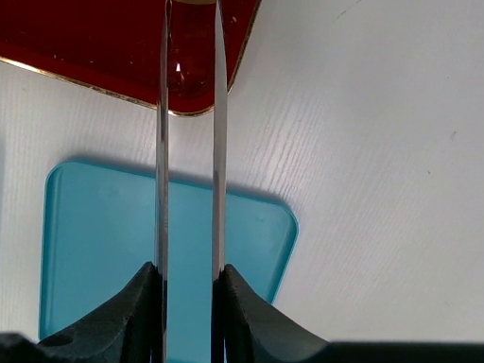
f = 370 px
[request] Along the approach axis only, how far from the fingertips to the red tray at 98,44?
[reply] Around 5.9in to go.
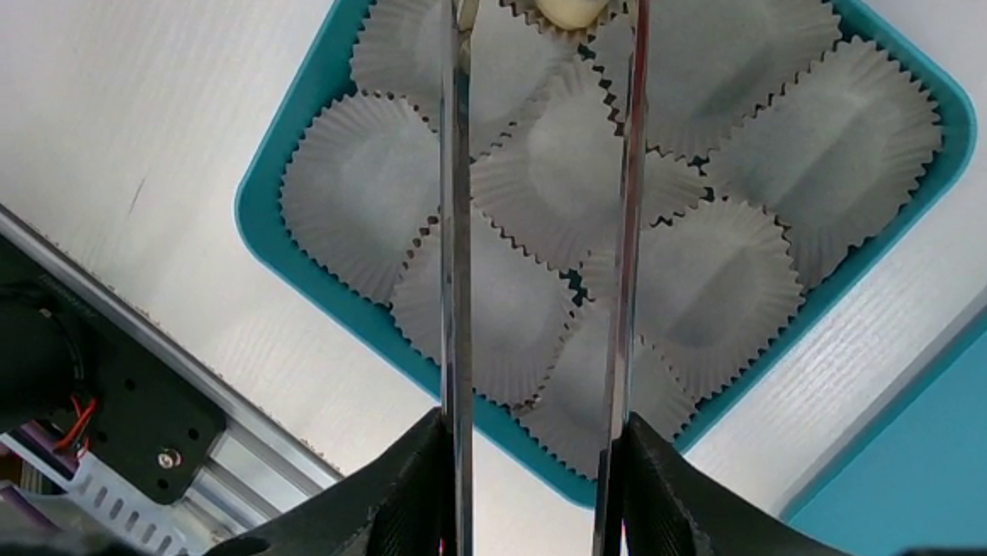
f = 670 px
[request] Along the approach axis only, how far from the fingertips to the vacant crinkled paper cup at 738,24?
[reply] Around 6.0in to go.
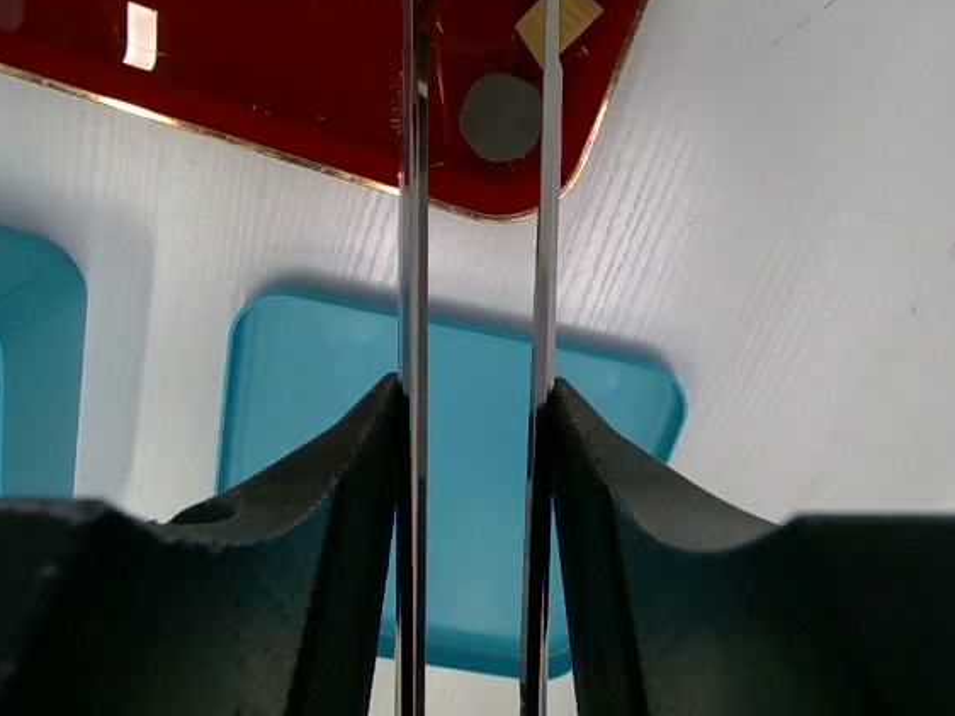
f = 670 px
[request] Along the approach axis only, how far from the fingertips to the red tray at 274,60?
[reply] Around 4.8in to go.
